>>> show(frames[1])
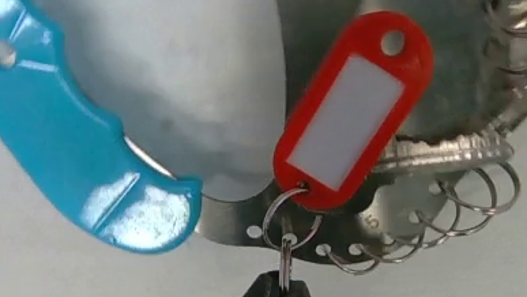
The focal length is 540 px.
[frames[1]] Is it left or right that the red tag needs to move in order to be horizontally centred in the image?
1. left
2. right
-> 1.
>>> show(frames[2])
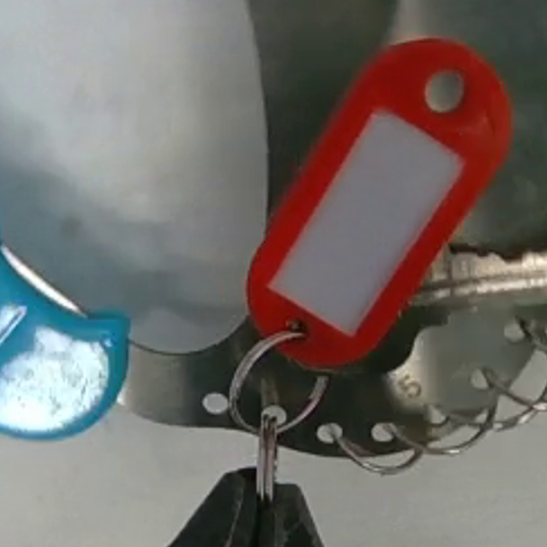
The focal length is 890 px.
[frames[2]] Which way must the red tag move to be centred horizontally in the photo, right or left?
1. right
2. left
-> 2.
